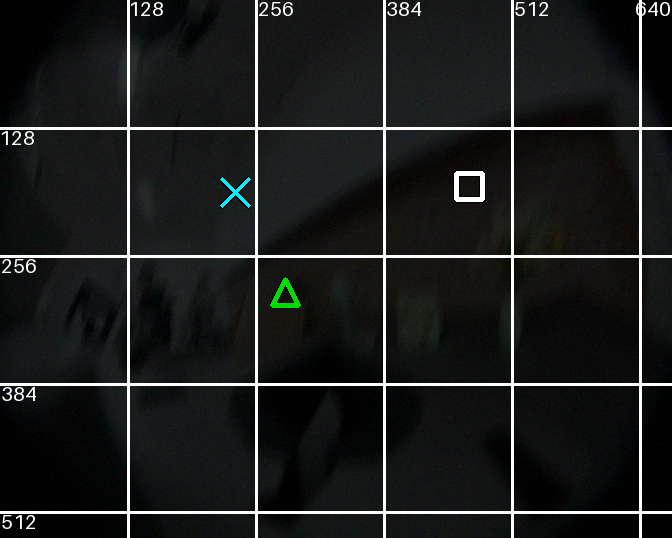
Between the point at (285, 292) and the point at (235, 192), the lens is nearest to the point at (285, 292).
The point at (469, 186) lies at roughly 0.493 m from the camera.
